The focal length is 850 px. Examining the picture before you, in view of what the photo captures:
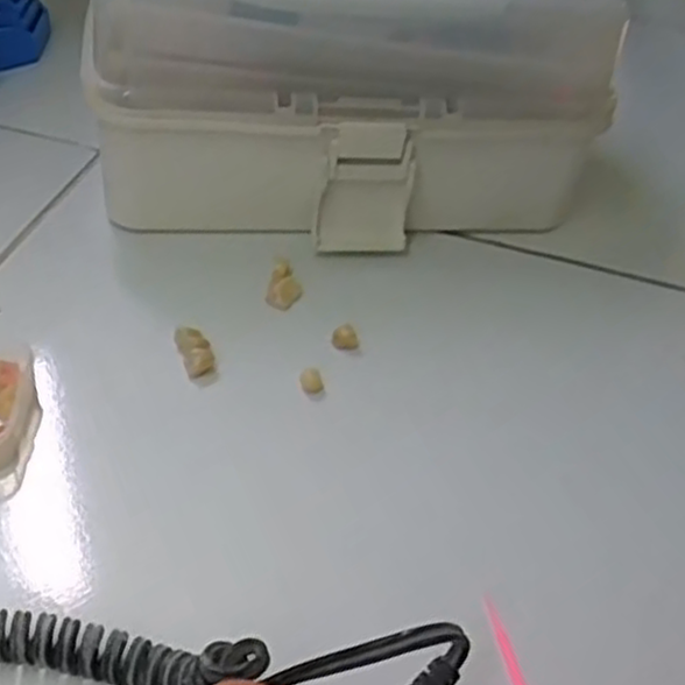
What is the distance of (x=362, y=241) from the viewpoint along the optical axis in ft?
1.398

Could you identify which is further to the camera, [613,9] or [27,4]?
[27,4]

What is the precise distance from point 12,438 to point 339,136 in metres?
0.197

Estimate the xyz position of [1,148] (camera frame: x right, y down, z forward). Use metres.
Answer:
(-0.193, -0.110, 0.468)

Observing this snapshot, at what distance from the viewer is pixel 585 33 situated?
0.402 m

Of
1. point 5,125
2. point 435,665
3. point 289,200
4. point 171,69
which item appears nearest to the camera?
point 435,665

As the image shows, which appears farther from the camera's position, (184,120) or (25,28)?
(25,28)

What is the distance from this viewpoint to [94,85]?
38.1cm

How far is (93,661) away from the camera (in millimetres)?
256

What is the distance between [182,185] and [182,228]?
0.085ft

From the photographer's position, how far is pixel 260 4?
383mm

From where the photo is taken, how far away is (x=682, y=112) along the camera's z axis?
0.884 metres

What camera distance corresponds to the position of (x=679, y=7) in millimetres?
1179

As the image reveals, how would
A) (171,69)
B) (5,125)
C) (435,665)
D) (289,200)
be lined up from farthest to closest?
(5,125) → (289,200) → (171,69) → (435,665)

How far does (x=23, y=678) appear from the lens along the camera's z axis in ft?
0.852

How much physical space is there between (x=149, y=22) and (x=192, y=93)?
36mm

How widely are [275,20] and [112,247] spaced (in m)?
0.136

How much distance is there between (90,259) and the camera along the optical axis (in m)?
0.411

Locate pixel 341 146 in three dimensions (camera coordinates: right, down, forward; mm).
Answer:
(0, -93, 398)

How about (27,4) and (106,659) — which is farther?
(27,4)

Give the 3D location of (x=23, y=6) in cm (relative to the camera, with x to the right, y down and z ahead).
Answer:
(-20.4, -21.6, 52.8)

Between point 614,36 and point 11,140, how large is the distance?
327 mm

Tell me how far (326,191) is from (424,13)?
94 millimetres
